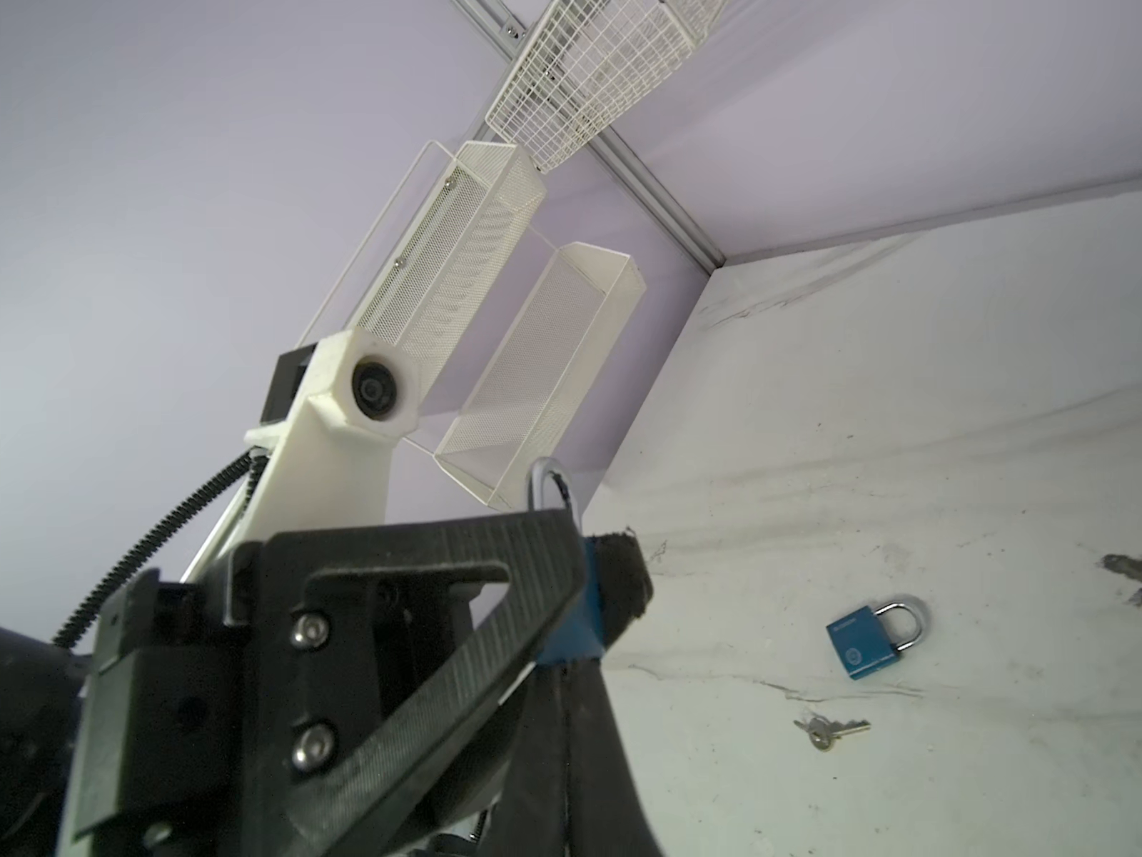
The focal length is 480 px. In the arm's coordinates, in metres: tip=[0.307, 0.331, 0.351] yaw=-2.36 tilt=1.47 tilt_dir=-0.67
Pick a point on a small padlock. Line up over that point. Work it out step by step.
Small padlock: at (864, 647)
Spot straight below the gripper: (558, 689)
Gap right in the picture ≈ -0.027 m (measured parallel to the ground, though from here the point appears right of the landing spot)
Gap up in the picture ≈ 0.136 m
Picture right, in the arm's axes = (cos(yaw), sin(yaw)) = (cos(-2.36), sin(-2.36)) = (-0.710, -0.704)
Picture up, in the arm's axes = (-sin(yaw), cos(yaw)) = (0.704, -0.710)
Move = gap right * picture right + gap up * picture up = -0.027 * (-0.710, -0.704) + 0.136 * (0.704, -0.710) = (0.115, -0.078) m
New position = tip + move = (0.307, 0.331) + (0.115, -0.078) = (0.422, 0.253) m
Length of the move = sqrt(0.115^2 + (-0.078)^2) = 0.139 m
Lined up before moving (within 0.02 m)? 0.139 >= 0.02, so no
